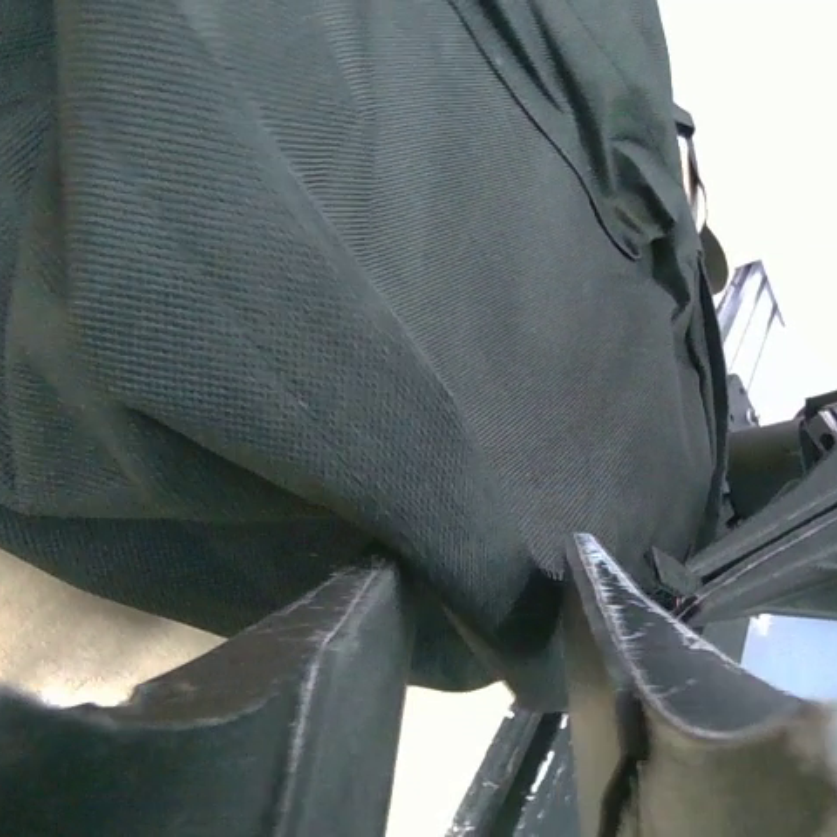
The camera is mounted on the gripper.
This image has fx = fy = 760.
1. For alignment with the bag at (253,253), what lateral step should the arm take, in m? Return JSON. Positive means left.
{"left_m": 0.030}
